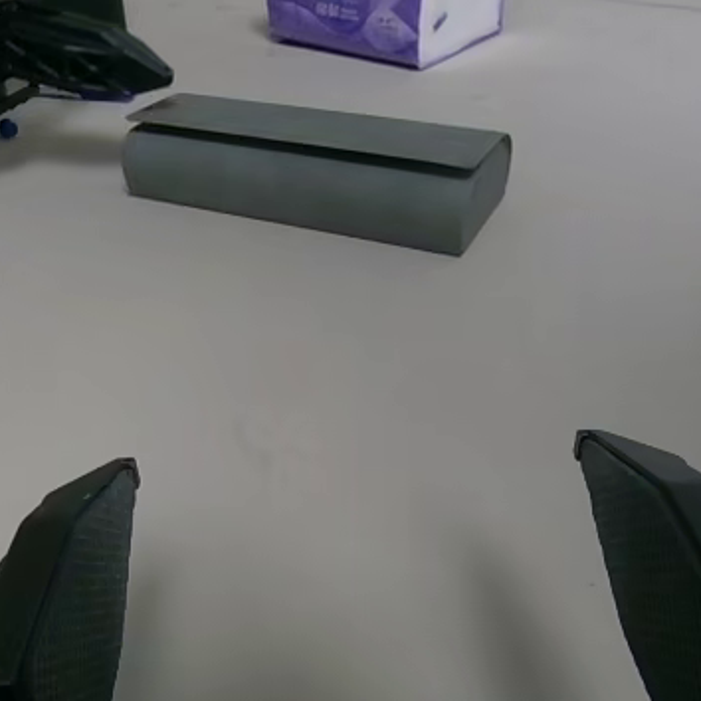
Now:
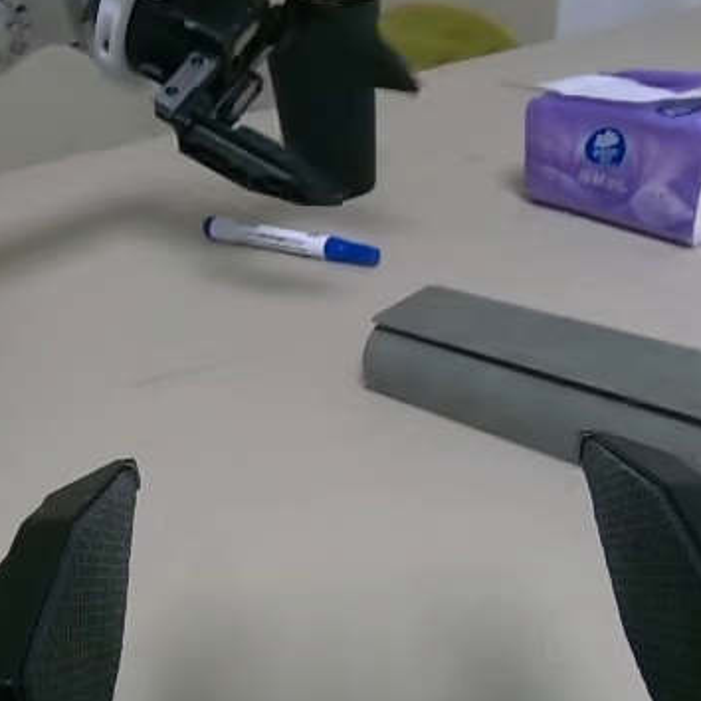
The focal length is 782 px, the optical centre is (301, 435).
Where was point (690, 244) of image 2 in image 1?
[416, 66]
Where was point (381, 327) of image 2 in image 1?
[137, 127]
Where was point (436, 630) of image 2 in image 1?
[201, 358]
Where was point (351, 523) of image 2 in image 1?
[119, 294]
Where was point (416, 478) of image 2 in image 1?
[178, 255]
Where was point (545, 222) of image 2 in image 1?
[291, 57]
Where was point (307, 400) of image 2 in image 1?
[70, 208]
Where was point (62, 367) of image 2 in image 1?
out of view
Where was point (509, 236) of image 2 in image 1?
[258, 69]
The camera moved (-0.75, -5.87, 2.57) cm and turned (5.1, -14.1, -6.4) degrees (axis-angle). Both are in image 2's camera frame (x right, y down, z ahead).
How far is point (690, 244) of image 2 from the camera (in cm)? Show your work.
In image 1: (416, 66)
Lens distortion: small
With the camera's turn undone = (416, 66) rotated by (-5.1, 14.1, 6.4) degrees = (655, 150)
Disparity in y = 150 − 244 = -94 px
Pixels from centre = 150 − 435 = -285 px
Depth = (focal length × move down − pixels from centre × move ahead) ÷ disparity = (782 × (-5.87) − (-285) × 2.57) ÷ (-94) = (-4590.34 − (-732.45)) ÷ (-94) = -3857.89 ÷ (-94) = 41.0 cm
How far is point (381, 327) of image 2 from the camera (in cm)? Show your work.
In image 1: (137, 127)
Lens distortion: small
With the camera's turn undone = (137, 127) rotated by (-5.1, 14.1, 6.4) degrees = (363, 204)
Disparity in y = 204 − 327 = -123 px
Pixels from centre = 204 − 435 = -231 px
Depth = (focal length × move down − pixels from centre × move ahead) ÷ disparity = (782 × (-5.87) − (-231) × 2.57) ÷ (-123) = (-4590.34 − (-593.67)) ÷ (-123) = -3996.67 ÷ (-123) = 32.5 cm
